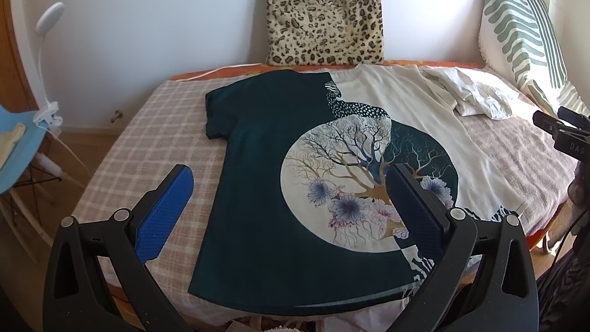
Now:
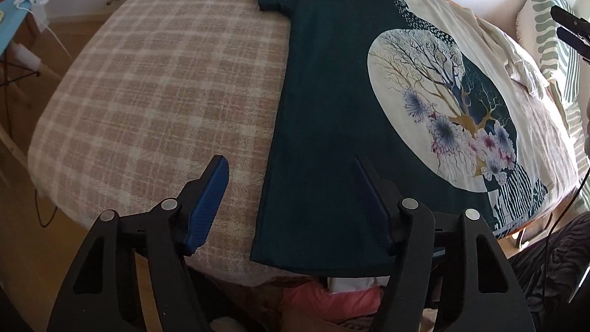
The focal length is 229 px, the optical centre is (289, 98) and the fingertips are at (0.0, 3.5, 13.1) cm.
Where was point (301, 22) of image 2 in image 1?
[233, 146]
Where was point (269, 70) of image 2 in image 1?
[210, 185]
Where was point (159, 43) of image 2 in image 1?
[146, 170]
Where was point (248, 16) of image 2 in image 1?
[201, 144]
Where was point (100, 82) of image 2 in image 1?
[111, 196]
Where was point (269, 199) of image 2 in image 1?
[201, 261]
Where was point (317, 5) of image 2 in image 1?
[250, 126]
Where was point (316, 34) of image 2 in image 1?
[244, 153]
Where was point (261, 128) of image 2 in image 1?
[201, 223]
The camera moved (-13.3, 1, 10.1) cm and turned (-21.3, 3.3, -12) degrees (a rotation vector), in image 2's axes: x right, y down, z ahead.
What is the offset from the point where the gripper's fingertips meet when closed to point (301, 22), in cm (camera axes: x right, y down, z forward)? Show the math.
Match in image 1: (233, 146)
Lens distortion: small
With the camera's turn undone = (233, 146) rotated by (21.3, -3.3, 12) degrees = (219, 46)
Shift in x = 219 − 301 = -82 px
Pixels from centre = 219 − 289 = -70 px
Depth = (focal length × move right − pixels from centre × move ahead) / shift = (229 × (-13.3) − (-70) × 10.1) / (-82) = (-3045.7 − (-707)) / (-82) = -2338.7 / (-82) = 28.5 cm
Right of the camera ≈ 1.6 cm
Down from the camera ≈ -9.9 cm
From the fingertips = (right, down, depth) − fingertips = (1.6, -9.9, 28.5) − (0.0, 3.5, 13.1) = (1.6, -13.4, 15.4) cm
Is that point where the fingertips would close? no
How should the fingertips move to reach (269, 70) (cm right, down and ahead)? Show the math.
Match in image 1: (210, 185)
Lens distortion: too large to triangulate
Depth ≈ 23.2 cm
Right of the camera = (x − centre x) × depth / focal length = (269 − 289) × 23.2 / 229 = -2.0 cm
Down from the camera = (y − centre y) × depth / focal length = (70 − 98) × 23.2 / 229 = -2.8 cm
From the fingertips = (right, down, depth) − fingertips = (-2.0, -2.8, 23.2) − (0.0, 3.5, 13.1) = (-2.0, -6.3, 10.1) cm
Is that point where the fingertips would close? no
